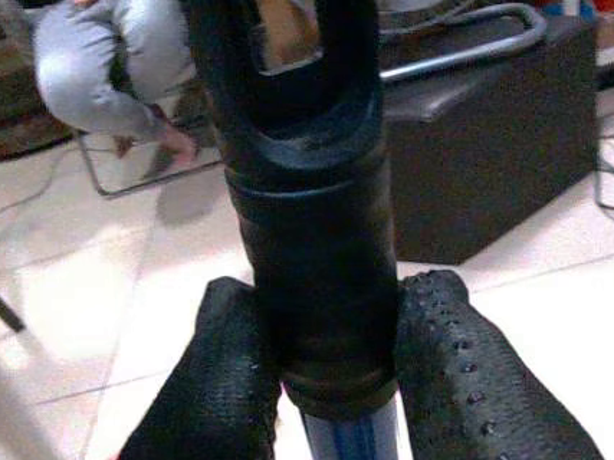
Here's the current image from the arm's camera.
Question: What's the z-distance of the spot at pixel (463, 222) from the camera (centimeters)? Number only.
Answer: 95.3

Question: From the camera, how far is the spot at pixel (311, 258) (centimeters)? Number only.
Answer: 8.0

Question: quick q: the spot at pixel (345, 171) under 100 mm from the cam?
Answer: yes

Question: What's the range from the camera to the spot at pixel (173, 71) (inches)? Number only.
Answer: 53.0

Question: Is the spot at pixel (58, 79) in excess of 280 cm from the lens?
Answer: no

